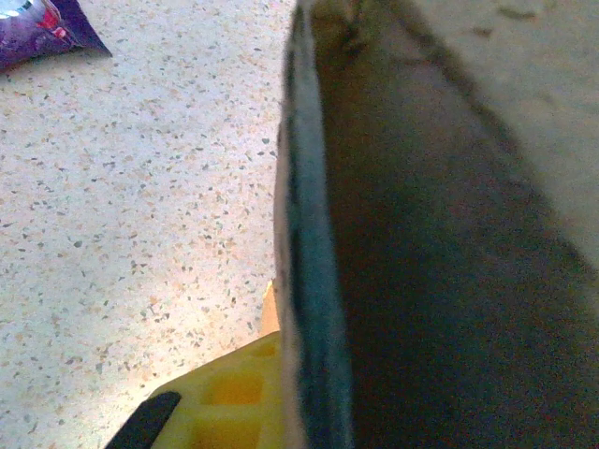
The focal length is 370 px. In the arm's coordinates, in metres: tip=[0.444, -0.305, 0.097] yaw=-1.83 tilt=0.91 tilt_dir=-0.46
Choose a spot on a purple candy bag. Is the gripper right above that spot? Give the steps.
Purple candy bag: pixel (36, 27)
Where the gripper would land: (260, 368)
Gap right in the image ≈ -0.124 m
Gap up in the image ≈ 0.156 m
Image right, in the arm's axes = (cos(yaw), sin(yaw)) = (cos(-1.83), sin(-1.83)) = (-0.256, -0.967)
Image up, in the arm's axes = (-sin(yaw), cos(yaw)) = (0.967, -0.256)
Move = gap right × image right + gap up × image up = -0.124 × (-0.256, -0.967) + 0.156 × (0.967, -0.256) = (0.183, 0.080) m
New position = tip + move = (0.444, -0.305) + (0.183, 0.080) = (0.627, -0.225) m
Length of the move = √(0.183² + 0.080²) = 0.200 m
Lined up (within 0.02 m)? 0.200 ≥ 0.02, so no
